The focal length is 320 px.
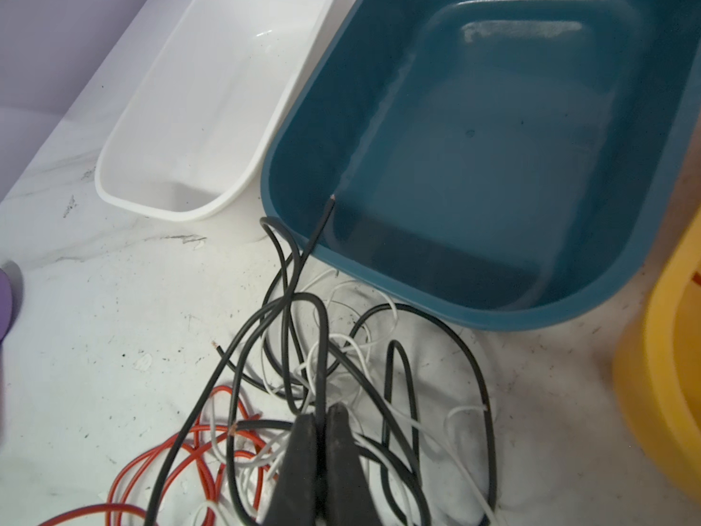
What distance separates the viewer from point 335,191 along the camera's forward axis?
8.72 inches

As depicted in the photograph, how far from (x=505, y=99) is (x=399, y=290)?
0.526 feet

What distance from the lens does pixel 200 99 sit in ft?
0.97

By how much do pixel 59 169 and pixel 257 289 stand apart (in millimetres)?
377

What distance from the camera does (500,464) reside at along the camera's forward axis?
0.509 feet

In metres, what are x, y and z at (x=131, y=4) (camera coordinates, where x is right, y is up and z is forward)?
(-0.376, 0.415, 0.490)

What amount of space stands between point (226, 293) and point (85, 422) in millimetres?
143

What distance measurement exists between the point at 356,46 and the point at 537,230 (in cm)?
14.9

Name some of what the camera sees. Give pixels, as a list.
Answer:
- black cable (313, 247)

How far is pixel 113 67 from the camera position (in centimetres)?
43.0

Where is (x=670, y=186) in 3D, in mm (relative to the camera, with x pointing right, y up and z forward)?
(100, 23, 112)

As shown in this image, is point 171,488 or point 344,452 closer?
point 344,452

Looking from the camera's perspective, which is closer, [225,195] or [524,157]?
[225,195]

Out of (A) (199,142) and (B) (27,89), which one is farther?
(B) (27,89)

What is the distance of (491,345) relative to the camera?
0.17m

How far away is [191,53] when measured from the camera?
0.28m

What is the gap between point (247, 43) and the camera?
0.32 m

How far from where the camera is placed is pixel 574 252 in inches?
6.39
